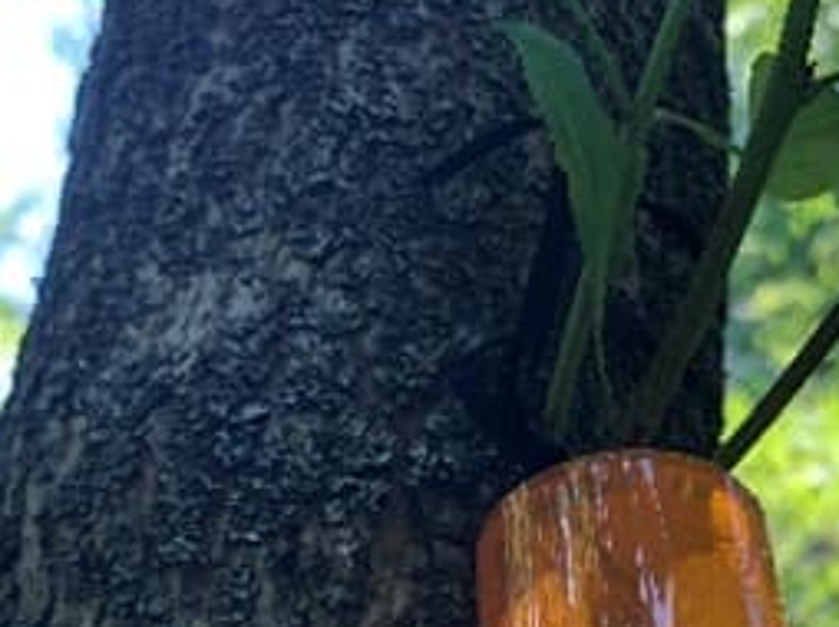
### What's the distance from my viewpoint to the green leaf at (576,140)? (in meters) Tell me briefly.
Roughly 0.33 metres.

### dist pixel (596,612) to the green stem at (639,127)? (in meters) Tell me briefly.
They're about 0.07 metres apart.

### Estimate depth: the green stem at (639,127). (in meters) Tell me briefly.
Depth: 0.34 metres.

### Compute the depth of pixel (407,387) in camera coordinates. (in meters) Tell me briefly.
Roughly 0.37 metres from the viewpoint.

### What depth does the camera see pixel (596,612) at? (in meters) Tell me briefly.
Close to 0.33 metres.

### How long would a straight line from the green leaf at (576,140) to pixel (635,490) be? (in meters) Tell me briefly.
That's roughly 0.05 metres.

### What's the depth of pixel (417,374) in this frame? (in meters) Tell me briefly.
The camera is 0.37 metres from pixel (417,374).

